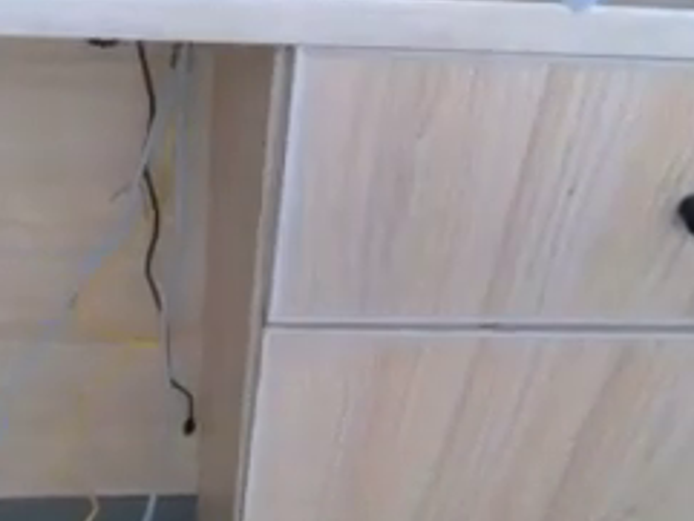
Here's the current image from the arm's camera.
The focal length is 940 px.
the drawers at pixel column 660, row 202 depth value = 379 mm
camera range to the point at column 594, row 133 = 354 mm
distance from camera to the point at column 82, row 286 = 1003 mm
